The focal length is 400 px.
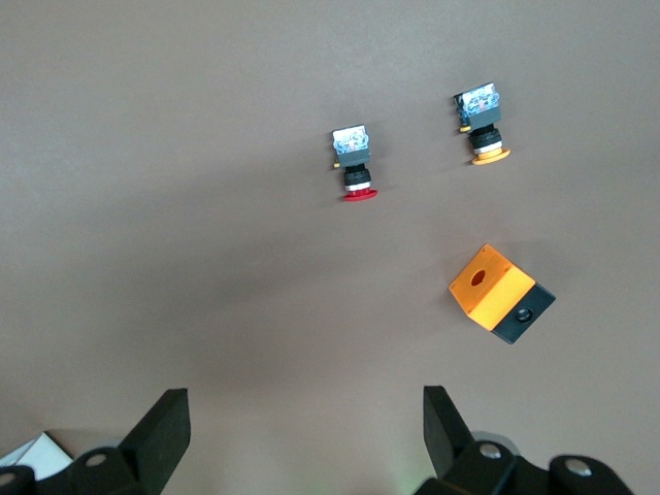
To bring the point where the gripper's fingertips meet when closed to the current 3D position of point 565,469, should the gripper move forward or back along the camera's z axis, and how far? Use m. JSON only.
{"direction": "back", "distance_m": 0.069}

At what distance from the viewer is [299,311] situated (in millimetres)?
501

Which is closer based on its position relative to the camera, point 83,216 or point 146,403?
point 83,216

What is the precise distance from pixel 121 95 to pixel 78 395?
0.40 m

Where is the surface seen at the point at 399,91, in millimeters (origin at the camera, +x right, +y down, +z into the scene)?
(70, -165, 417)

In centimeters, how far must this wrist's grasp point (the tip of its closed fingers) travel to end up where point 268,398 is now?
41.4

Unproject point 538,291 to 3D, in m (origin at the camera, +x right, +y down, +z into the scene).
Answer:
(0.215, 0.044, 0.413)

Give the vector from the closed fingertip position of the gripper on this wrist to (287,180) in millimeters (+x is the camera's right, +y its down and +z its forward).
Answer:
(-40, -136, 282)

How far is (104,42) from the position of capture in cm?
39.8

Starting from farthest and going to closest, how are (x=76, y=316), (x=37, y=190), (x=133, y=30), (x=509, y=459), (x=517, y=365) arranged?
(x=517, y=365) → (x=76, y=316) → (x=37, y=190) → (x=133, y=30) → (x=509, y=459)

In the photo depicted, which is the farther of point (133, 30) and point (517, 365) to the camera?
point (517, 365)

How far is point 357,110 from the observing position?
1.386 feet

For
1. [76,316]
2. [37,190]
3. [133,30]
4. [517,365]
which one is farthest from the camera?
[517,365]

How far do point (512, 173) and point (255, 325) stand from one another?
35.5 centimetres

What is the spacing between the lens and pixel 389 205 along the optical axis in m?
0.46

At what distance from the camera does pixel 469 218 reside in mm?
463

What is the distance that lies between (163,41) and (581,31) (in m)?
0.42

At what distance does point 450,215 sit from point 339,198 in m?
0.13

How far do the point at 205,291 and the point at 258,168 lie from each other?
166 millimetres

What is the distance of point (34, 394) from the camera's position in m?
0.54

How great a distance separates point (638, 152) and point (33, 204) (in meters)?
0.69

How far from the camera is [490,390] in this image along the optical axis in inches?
21.44

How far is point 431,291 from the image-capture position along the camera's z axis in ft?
1.62

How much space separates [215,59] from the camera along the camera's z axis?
1.326ft

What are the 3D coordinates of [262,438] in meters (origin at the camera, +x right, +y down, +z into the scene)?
(-0.100, 0.271, 0.568)

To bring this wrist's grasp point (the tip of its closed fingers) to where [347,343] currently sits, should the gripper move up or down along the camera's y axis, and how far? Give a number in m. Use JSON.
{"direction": "down", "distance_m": 0.063}

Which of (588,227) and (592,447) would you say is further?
(592,447)
